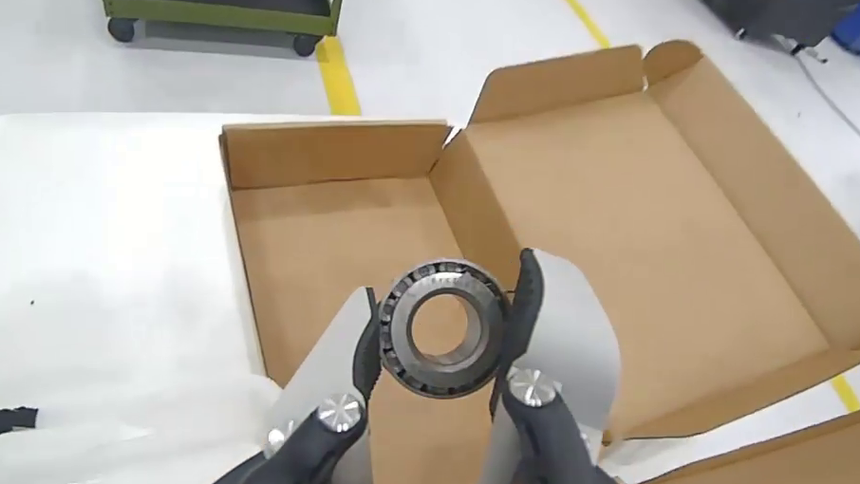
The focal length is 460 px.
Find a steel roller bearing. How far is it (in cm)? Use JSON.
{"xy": [458, 372], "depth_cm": 12.0}
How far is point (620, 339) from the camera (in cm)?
33.9
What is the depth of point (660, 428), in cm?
29.5
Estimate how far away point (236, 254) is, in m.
0.38
